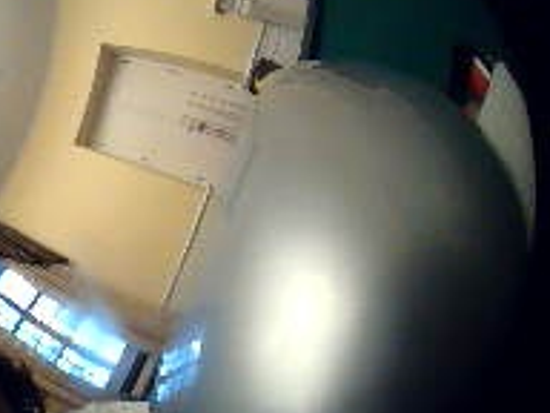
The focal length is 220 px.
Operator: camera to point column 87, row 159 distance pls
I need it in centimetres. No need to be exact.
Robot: 210 cm.
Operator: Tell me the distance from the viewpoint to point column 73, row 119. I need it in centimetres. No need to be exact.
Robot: 200 cm.
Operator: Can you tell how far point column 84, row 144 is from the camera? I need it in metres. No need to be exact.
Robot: 2.27 m.
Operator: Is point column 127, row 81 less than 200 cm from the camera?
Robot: No.
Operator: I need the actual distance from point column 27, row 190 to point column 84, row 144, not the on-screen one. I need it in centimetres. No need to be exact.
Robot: 113 cm.
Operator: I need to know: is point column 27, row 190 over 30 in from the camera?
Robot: Yes.
